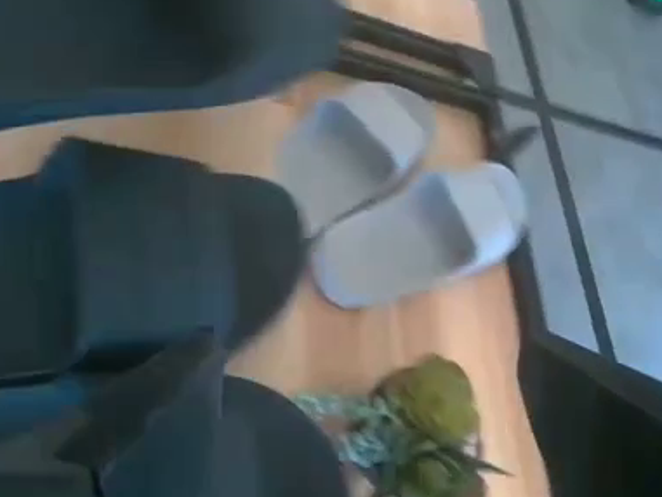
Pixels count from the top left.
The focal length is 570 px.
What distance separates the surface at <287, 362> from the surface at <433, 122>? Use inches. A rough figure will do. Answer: 12
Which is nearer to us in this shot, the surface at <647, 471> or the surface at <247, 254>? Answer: surface at <647, 471>
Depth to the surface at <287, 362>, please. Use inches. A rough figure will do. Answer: 18
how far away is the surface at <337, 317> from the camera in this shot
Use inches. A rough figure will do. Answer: 19
